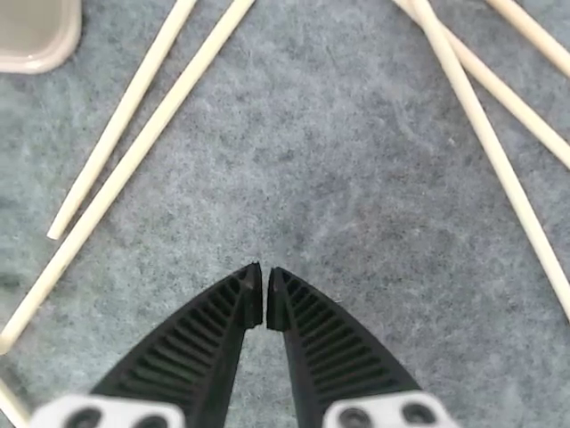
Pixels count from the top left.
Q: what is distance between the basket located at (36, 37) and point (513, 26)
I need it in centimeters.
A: 17.8 cm
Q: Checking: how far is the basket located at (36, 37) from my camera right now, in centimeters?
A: 14.5 cm
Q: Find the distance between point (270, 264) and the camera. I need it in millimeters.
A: 155 mm
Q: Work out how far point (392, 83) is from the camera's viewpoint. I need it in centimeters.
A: 15.5 cm
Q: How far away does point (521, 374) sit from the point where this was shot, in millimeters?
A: 158 mm
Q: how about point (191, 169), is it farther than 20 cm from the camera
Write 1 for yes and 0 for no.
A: 0
